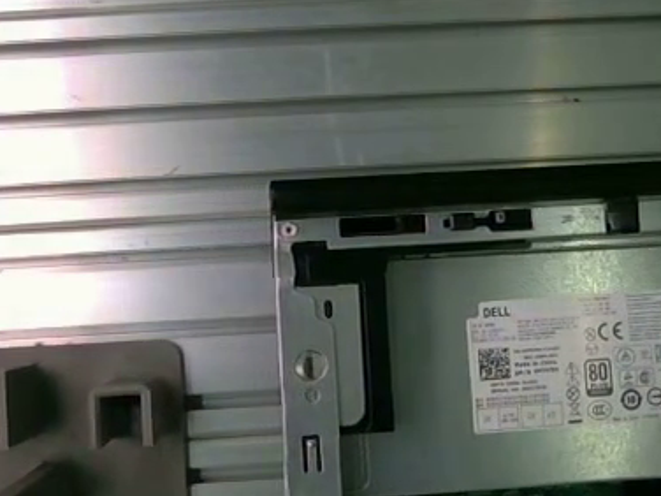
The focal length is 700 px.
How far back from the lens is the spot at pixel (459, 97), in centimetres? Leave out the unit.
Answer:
39.7
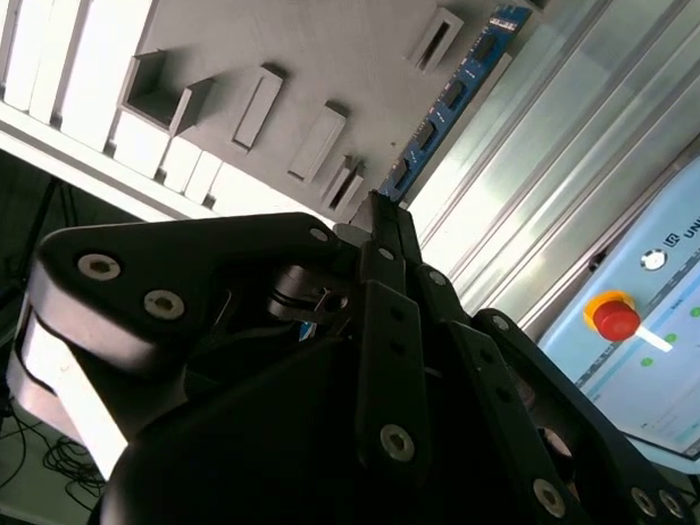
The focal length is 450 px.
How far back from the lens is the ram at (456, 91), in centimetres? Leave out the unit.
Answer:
16.7
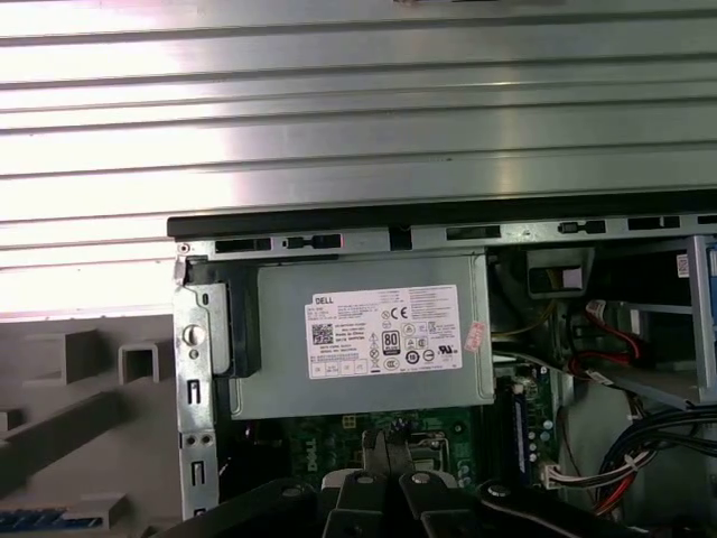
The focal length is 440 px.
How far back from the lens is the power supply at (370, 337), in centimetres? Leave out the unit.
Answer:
22.3
